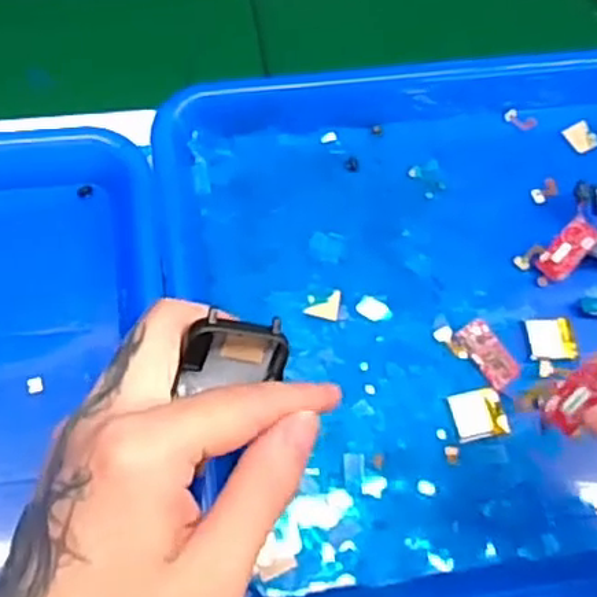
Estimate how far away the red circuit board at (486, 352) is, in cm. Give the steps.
Edge pixels: (462, 326), (512, 384)
Actual size ≈ 3.4 cm
Size in pixels = √((512 − 462)² + (384 − 326)²) = 77 px
Focal length ≈ 800 px
Depth = focal length × actual size ÷ size in pixels = 800 × 3.4 ÷ 77 = 35.3 cm
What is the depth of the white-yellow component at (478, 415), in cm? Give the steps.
Edge pixels: (453, 422), (504, 409)
Actual size ≈ 2.3 cm
Size in pixels = √((504 − 453)² + (422 − 409)²) = 53 px
Depth = focal length × actual size ÷ size in pixels = 800 × 2.3 ÷ 53 = 34.7 cm
